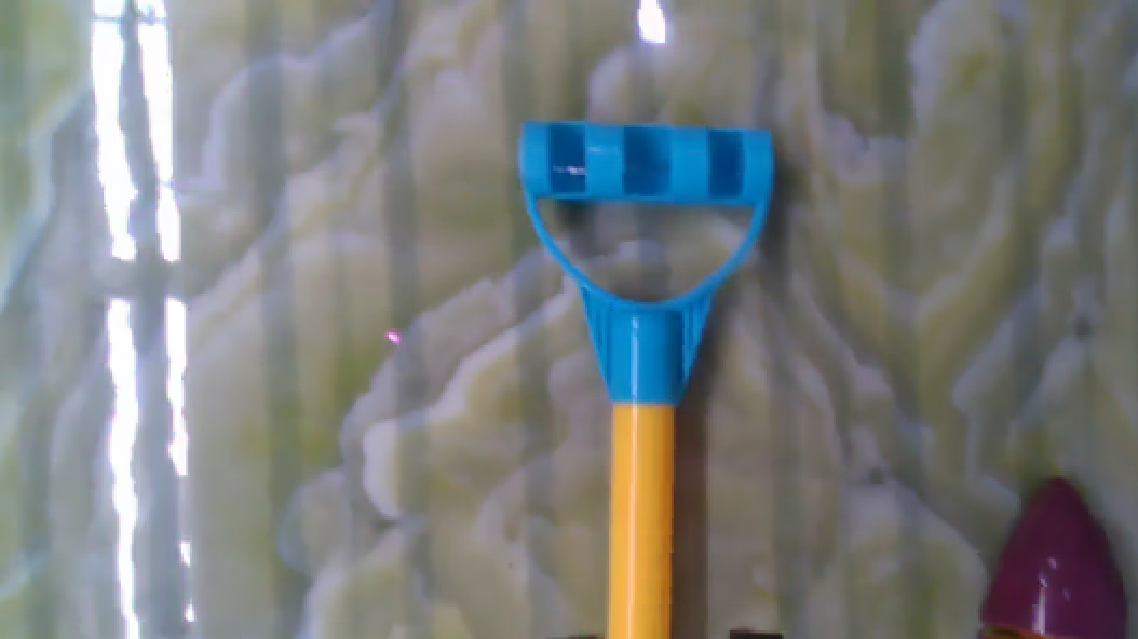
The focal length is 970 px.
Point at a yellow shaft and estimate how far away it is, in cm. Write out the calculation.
Position in the image: (642, 422)
Endpoints: (609, 545), (669, 547)
Size in the image = √((669 - 609)² + (547 - 545)²) = 60 px
Physical size ≈ 1.8 cm
Depth = focal length · physical size / size in the image = 970 · 1.8 / 60 = 29.1 cm
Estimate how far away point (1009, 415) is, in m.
0.31
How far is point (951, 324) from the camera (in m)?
0.31
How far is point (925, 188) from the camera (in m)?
0.31
